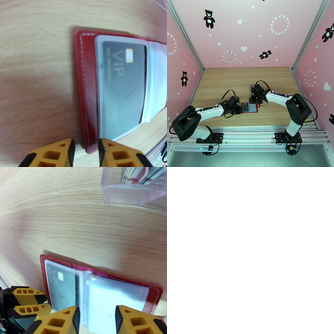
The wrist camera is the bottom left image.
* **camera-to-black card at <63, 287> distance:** 142 mm.
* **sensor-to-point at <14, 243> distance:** 223 mm.
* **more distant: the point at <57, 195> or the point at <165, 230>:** The point at <57, 195>.
